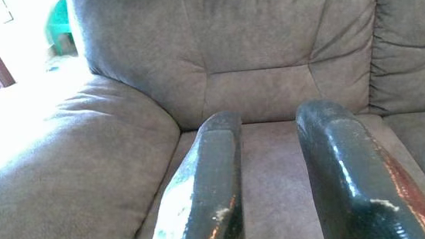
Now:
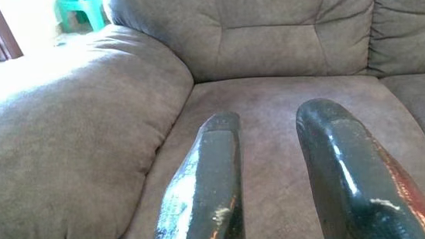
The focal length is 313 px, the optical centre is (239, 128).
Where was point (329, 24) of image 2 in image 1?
[324, 63]
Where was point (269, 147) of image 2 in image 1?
[261, 231]
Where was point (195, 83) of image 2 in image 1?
[182, 132]
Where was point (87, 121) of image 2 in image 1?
[46, 225]
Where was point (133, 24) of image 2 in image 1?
[110, 74]
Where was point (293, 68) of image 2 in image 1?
[288, 113]
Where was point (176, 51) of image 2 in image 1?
[159, 101]
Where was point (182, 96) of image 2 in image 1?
[166, 155]
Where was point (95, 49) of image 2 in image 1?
[65, 112]
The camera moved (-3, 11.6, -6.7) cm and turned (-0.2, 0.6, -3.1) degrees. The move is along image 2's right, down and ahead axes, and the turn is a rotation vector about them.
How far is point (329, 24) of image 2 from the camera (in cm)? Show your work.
Same point in image 1: (324, 63)
Lens distortion: small
Without the rotation = (324, 63) rotated by (0.2, -0.6, 3.1) degrees = (324, 67)
Shift in y = 67 − 24 = 43 px
Pixels from centre = 67 − 128 = -61 px
Depth = (focal length × move down − pixels from centre × move ahead) / shift = (313 × 11.6 − (-61) × (-6.7)) / 43 = (3630.8 − 408.7) / 43 = 3222.1 / 43 = 74.9 cm
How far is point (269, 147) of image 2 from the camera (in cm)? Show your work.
Same point in image 1: (261, 231)
Lens distortion: small
Without the rotation = (261, 231) rotated by (0.2, -0.6, 3.1) degrees = (252, 231)
Shift in y = 231 − 147 = 84 px
Pixels from centre = 231 − 128 = 103 px
Depth = (focal length × move down − pixels from centre × move ahead) / shift = (313 × 11.6 − 103 × (-6.7)) / 84 = (3630.8 − (-690.1)) / 84 = 4320.9 / 84 = 51.4 cm
